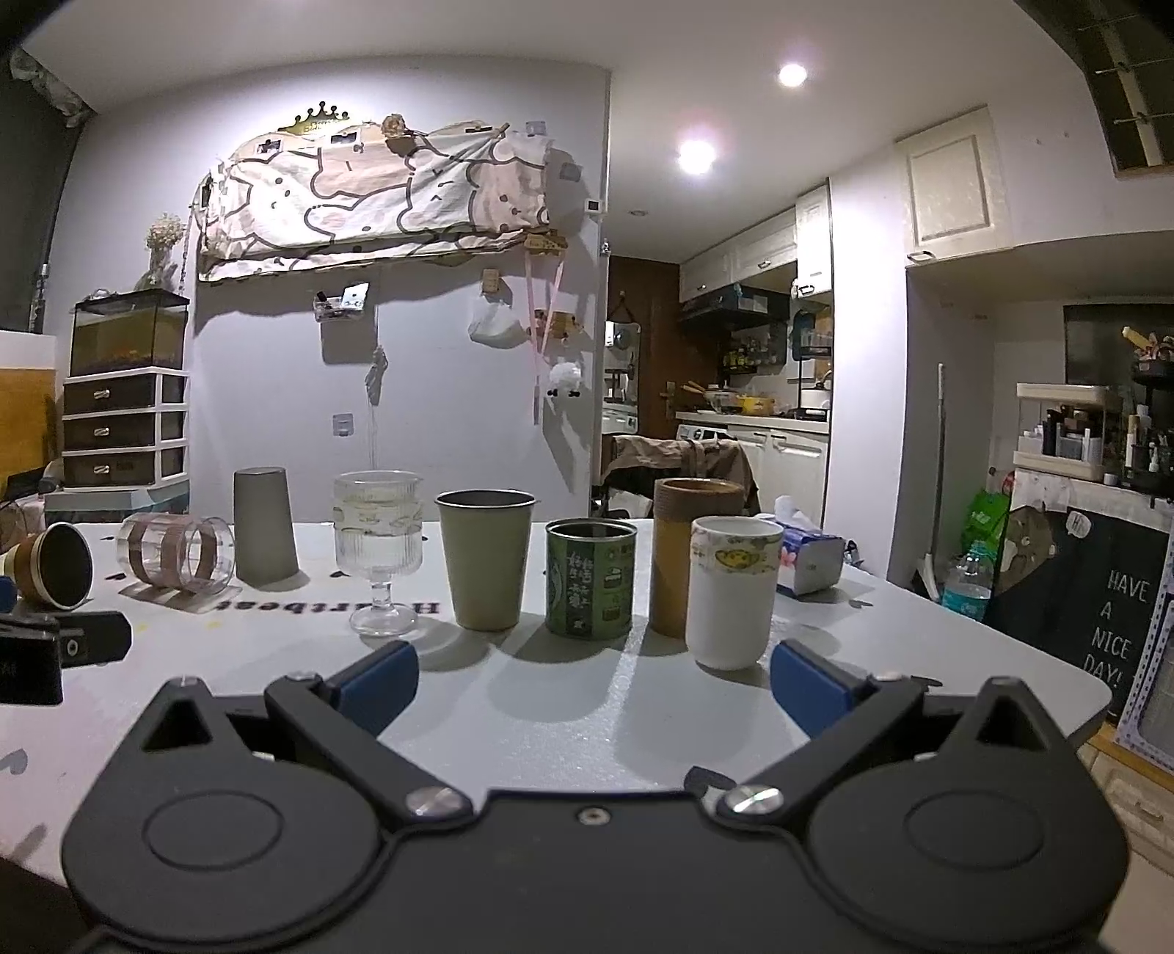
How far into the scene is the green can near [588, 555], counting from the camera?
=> 39.9 centimetres
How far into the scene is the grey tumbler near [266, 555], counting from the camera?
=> 48.4 centimetres
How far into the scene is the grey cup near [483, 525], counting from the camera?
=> 39.4 centimetres
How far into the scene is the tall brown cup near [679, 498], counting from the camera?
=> 39.9 centimetres
